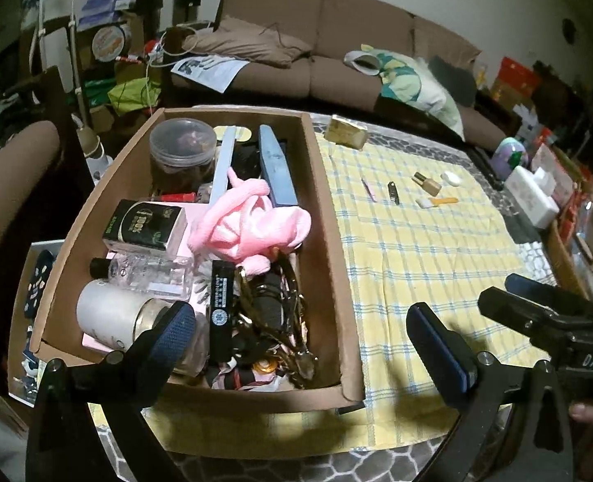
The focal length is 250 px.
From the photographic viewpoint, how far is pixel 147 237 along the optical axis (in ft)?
0.632

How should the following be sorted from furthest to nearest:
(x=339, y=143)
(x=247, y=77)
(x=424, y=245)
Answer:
(x=247, y=77)
(x=339, y=143)
(x=424, y=245)

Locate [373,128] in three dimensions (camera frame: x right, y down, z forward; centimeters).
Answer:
(19.5, -28.4, 57.8)

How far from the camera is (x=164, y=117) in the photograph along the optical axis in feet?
1.014

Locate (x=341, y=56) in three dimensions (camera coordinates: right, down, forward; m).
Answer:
(0.263, -1.091, 1.199)

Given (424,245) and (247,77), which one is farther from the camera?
(247,77)

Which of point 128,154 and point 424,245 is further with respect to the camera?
point 424,245

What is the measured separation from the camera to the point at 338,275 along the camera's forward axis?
17.6cm

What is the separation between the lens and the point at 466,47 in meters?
1.029

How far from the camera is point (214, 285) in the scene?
16.3 cm

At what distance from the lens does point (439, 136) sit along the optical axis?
1.006 m

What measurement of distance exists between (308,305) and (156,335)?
157 mm

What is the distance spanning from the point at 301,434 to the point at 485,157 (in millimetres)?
816

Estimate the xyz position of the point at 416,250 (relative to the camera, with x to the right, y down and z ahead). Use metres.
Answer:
(0.170, 0.015, 0.331)

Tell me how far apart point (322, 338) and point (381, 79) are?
1.196 m

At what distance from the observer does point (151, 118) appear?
0.286 meters

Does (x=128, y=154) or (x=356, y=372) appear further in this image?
(x=128, y=154)

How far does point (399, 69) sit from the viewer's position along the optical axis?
875 mm

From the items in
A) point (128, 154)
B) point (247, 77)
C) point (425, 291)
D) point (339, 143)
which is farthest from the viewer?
point (247, 77)

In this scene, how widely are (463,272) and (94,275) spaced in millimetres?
453

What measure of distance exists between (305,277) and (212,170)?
17.5cm

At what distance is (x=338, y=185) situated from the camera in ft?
1.266

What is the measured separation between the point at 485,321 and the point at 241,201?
0.346 meters
